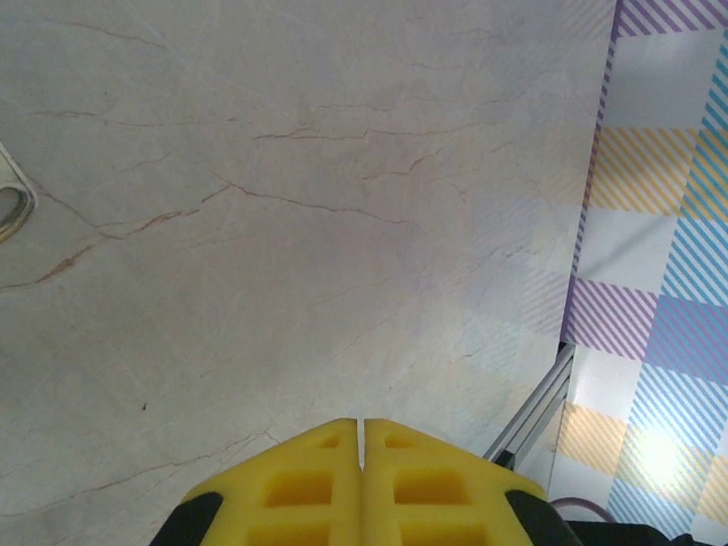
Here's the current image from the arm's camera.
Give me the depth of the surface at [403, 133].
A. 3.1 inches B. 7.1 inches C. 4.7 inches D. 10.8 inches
B. 7.1 inches

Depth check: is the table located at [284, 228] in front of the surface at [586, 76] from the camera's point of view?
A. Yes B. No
A. Yes

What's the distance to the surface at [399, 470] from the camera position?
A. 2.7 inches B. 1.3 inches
A. 2.7 inches

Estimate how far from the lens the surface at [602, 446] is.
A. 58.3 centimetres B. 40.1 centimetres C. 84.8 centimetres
A. 58.3 centimetres

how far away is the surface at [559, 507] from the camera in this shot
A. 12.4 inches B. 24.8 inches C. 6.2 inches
B. 24.8 inches

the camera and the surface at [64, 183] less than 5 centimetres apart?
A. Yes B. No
B. No

